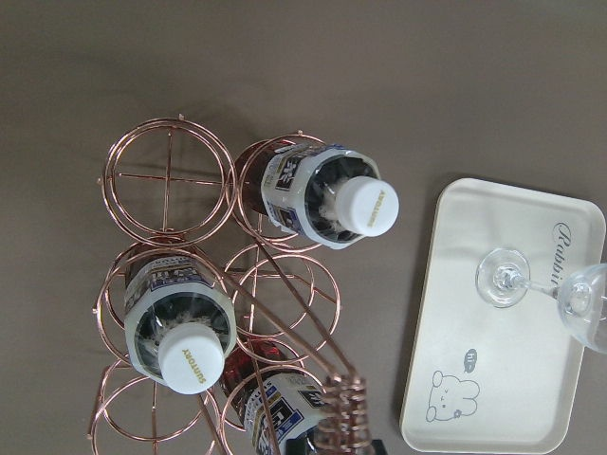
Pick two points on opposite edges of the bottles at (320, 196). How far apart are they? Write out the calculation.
Real span ≈ 6.3 cm
Endpoints: (307, 236), (338, 145)
Span in the image = √((338 - 307)² + (236 - 145)²) = 96 px
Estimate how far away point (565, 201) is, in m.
0.514
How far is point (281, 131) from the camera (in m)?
0.440
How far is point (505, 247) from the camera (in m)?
0.505
